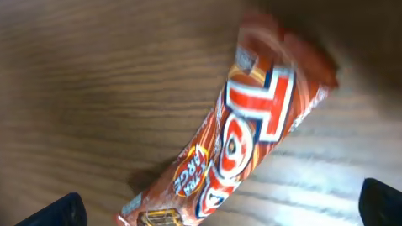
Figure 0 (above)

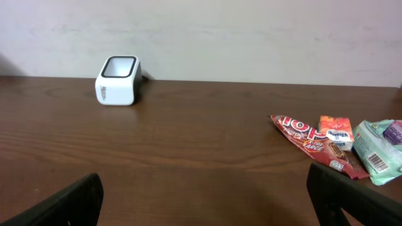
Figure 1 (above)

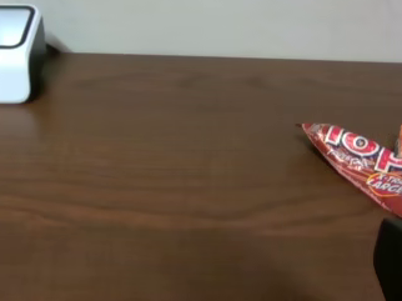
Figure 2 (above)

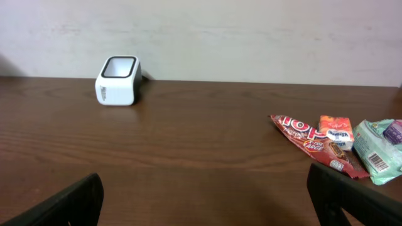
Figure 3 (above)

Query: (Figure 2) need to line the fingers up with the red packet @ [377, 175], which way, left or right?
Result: right
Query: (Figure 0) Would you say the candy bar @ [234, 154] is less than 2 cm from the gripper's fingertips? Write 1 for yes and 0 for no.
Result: 0
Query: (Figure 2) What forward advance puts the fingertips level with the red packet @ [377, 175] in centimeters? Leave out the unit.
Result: 22.7
